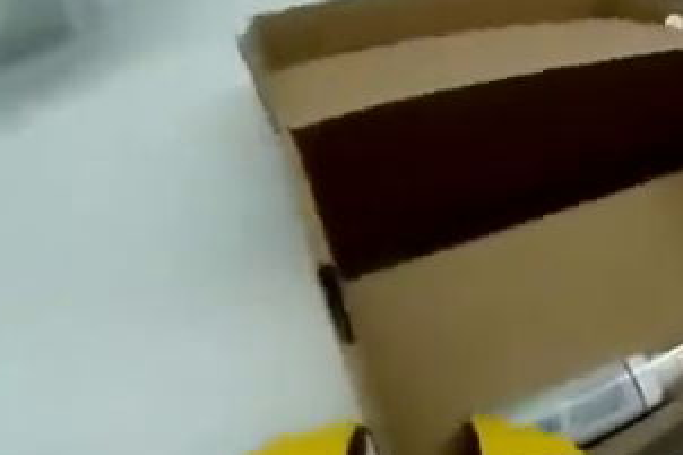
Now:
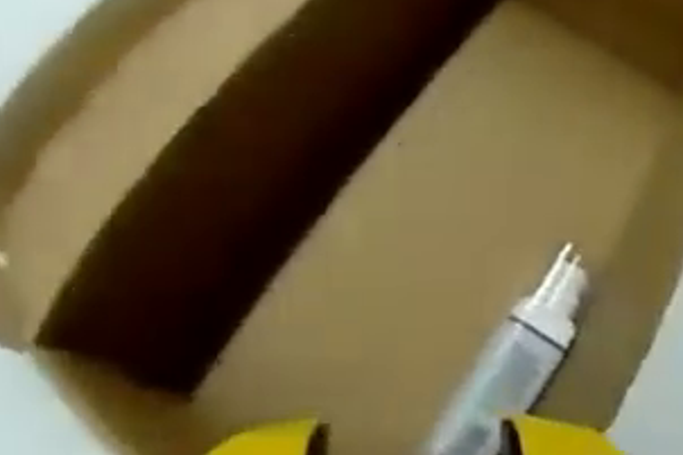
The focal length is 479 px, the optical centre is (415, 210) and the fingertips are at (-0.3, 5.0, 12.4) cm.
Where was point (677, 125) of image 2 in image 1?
out of view
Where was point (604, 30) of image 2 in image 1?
out of view
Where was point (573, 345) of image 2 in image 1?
[656, 413]
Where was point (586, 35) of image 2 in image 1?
out of view
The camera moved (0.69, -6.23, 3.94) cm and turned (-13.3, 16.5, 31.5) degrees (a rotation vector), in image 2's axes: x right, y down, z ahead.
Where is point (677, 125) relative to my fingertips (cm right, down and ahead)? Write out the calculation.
Match in image 1: out of view, so can't triangulate
Depth by eye ≈ 22.9 cm
Right of the camera ≈ 14.2 cm
Down from the camera ≈ -4.6 cm
From the fingertips = (right, down, depth) − fingertips = (14.2, -4.6, 22.9) − (-0.3, 5.0, 12.4) = (14.5, -9.6, 10.5) cm
Between the fingers? no
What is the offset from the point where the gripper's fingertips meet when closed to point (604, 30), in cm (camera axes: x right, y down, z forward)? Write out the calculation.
Match in image 1: out of view, so can't triangulate
Depth by eye ≈ 24.9 cm
Right of the camera ≈ 11.0 cm
Down from the camera ≈ -10.5 cm
From the fingertips = (right, down, depth) − fingertips = (11.0, -10.5, 24.9) − (-0.3, 5.0, 12.4) = (11.3, -15.5, 12.5) cm
Between the fingers? no
